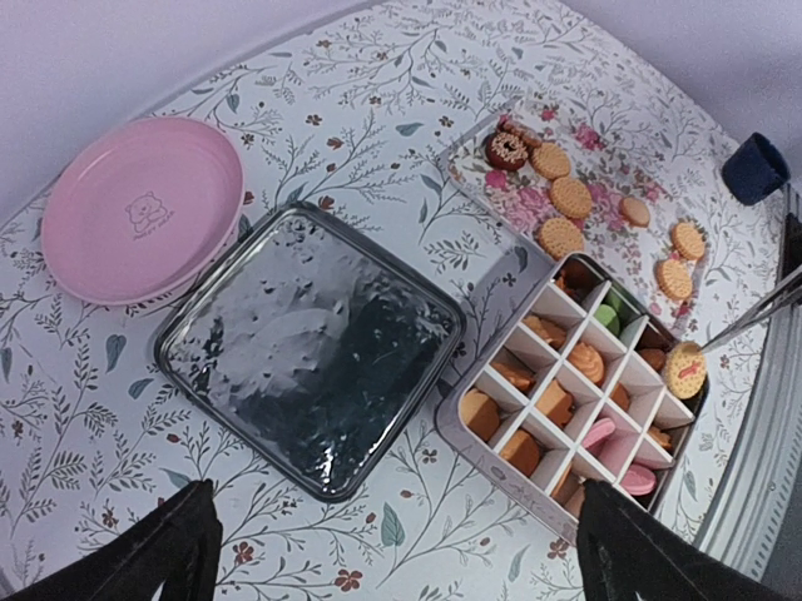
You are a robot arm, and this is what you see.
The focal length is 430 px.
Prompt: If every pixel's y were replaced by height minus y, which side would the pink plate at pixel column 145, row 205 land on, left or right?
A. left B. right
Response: A

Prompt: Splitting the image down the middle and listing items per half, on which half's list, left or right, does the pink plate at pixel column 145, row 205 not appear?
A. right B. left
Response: A

